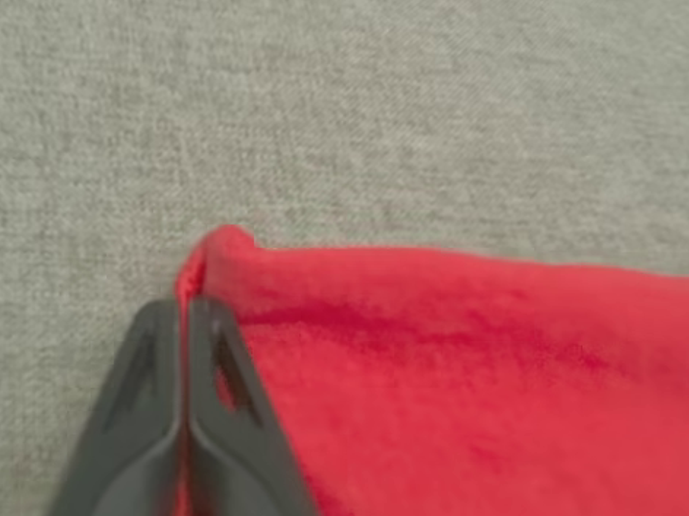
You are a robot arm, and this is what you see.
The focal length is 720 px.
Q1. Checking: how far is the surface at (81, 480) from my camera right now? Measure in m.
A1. 0.068 m

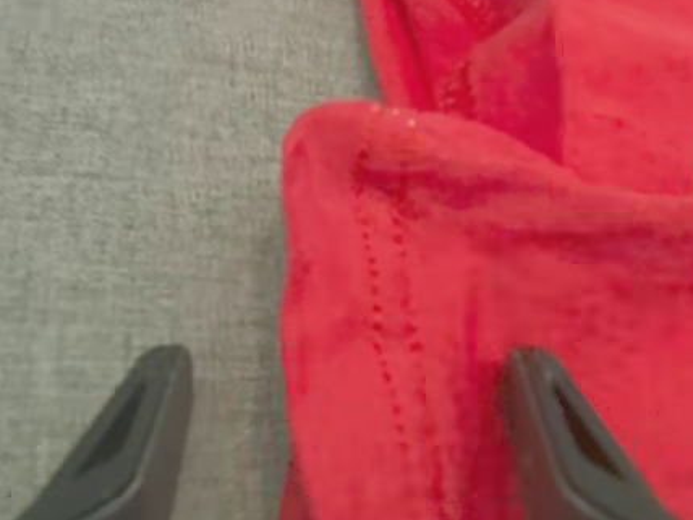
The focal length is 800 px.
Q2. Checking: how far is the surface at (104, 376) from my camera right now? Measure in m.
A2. 0.104 m

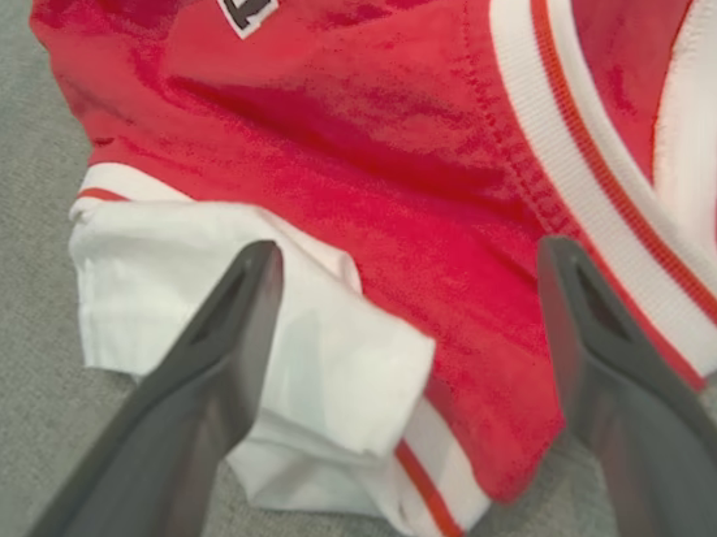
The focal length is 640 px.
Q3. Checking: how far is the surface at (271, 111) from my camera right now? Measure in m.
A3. 0.170 m

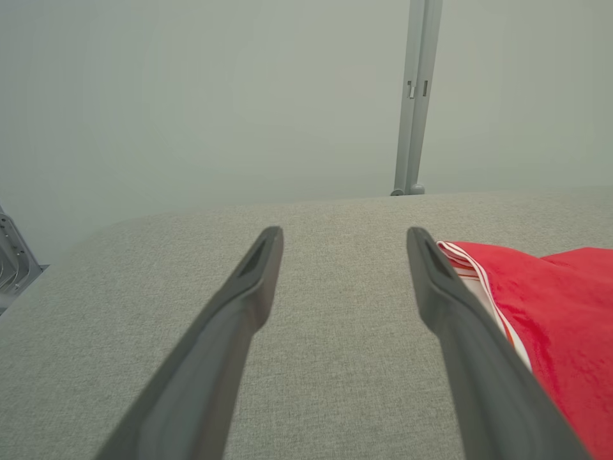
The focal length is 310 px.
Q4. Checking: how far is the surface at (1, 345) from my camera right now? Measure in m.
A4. 0.297 m

